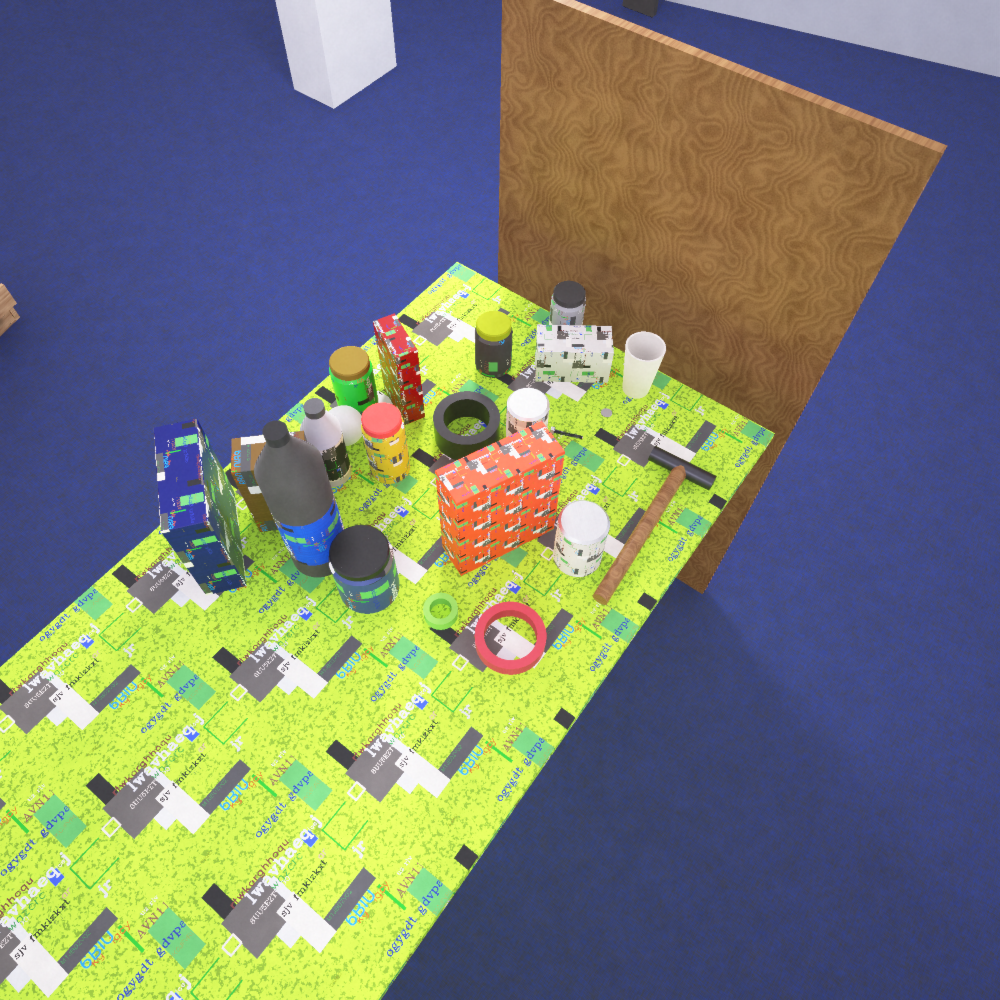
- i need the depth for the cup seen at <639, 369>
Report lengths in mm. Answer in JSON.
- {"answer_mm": 1314}
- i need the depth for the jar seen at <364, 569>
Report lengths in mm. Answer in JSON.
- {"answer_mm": 1074}
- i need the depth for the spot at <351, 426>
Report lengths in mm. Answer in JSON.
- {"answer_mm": 1279}
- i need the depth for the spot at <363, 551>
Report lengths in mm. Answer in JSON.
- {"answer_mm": 1089}
